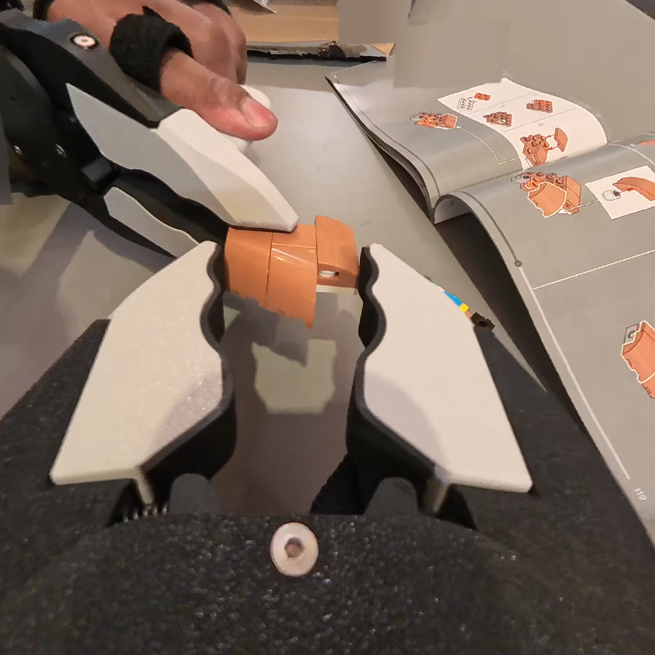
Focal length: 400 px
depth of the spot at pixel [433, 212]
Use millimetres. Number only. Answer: 237
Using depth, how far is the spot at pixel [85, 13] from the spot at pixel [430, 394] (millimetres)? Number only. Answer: 184
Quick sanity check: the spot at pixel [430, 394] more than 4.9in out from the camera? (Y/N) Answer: N
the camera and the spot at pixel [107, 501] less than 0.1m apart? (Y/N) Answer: Y
